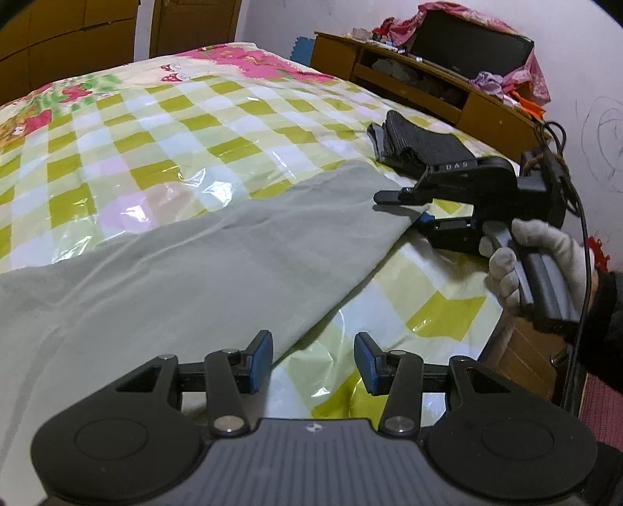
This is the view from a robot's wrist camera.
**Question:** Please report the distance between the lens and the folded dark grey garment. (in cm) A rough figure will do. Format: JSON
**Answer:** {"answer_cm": 48}

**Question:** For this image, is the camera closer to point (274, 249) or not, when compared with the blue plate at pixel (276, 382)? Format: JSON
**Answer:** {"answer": null}

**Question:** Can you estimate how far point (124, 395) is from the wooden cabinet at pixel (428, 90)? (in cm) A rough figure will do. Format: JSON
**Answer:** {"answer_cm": 157}

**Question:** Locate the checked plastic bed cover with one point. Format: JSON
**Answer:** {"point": [155, 129]}

